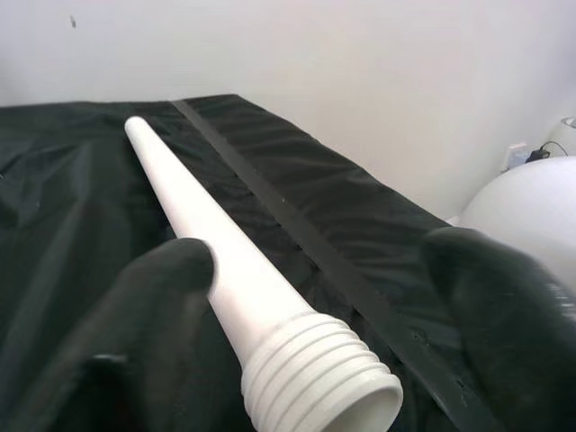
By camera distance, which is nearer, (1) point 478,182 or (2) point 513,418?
(2) point 513,418

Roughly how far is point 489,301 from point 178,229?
0.500ft

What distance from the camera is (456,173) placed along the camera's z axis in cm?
87.2

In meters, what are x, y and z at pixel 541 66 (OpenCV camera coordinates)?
(0.610, -0.343, 0.858)

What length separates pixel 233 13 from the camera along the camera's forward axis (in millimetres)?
491

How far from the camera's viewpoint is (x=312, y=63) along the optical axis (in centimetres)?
56.4

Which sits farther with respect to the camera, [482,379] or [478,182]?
[478,182]

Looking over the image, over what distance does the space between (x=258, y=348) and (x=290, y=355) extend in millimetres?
14

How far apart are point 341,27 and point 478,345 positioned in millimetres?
575

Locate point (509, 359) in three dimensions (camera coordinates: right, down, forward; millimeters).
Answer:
(41, 27, 65)

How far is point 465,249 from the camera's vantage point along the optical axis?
8.4cm

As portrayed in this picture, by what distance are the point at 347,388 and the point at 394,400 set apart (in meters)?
0.019

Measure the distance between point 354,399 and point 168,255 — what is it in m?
0.055

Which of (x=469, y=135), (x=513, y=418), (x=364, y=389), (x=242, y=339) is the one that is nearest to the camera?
(x=513, y=418)

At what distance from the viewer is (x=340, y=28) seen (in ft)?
1.822

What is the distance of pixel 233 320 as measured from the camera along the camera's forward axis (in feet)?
0.419

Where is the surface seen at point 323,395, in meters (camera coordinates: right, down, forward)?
(0.009, 0.044, 0.085)

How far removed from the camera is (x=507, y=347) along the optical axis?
6.6cm

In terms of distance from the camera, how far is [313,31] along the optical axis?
1.780ft

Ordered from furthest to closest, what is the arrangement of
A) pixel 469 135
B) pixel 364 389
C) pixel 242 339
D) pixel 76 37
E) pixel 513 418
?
1. pixel 469 135
2. pixel 76 37
3. pixel 242 339
4. pixel 364 389
5. pixel 513 418

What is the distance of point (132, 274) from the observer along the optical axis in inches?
2.80

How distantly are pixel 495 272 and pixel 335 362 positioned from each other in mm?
44
